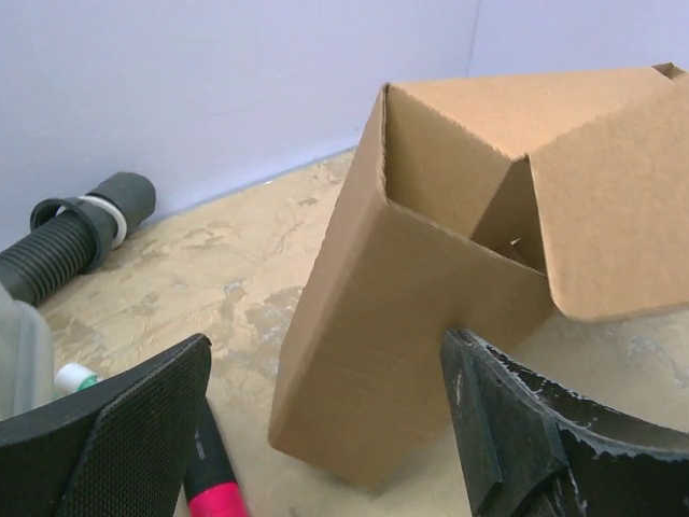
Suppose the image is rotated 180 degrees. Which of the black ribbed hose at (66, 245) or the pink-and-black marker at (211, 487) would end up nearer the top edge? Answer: the pink-and-black marker
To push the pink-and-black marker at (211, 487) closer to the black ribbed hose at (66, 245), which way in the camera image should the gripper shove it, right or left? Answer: left
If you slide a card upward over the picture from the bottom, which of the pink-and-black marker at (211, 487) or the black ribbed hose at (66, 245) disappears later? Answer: the black ribbed hose
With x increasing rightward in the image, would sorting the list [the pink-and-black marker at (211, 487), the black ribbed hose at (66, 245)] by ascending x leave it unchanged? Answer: no
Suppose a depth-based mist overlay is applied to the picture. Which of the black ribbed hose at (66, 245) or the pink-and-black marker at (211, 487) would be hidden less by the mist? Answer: the pink-and-black marker
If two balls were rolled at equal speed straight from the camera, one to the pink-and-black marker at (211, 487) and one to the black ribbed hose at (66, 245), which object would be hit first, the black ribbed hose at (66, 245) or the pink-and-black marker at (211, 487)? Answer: the pink-and-black marker
